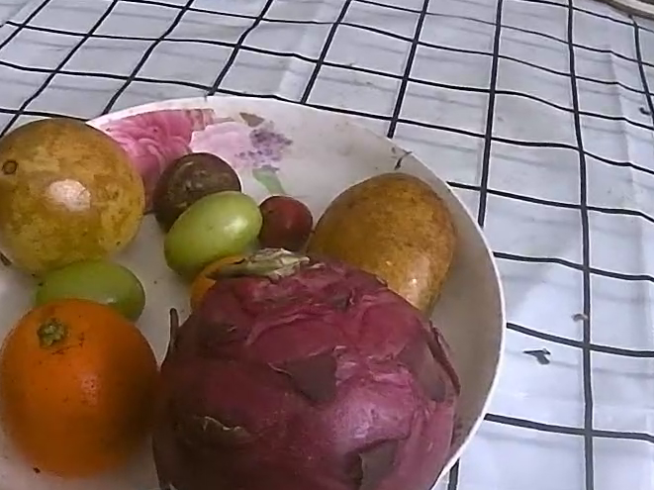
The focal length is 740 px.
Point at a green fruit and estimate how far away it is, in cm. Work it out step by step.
Pixel: (215, 227)
Opposite edges: (164, 250), (258, 208)
Size in the image = √((258 - 164)² + (250 - 208)²) = 103 px
Physical size ≈ 3.7 cm
Distance from the camera = focal length · physical size / size in the image = 740 · 3.7 / 103 = 26.6 cm
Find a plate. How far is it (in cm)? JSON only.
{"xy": [281, 147], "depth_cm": 29.8}
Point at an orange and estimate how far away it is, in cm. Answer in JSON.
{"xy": [77, 370], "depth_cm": 18.1}
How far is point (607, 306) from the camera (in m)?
0.30
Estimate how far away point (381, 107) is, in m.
0.36
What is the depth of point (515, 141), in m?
0.36
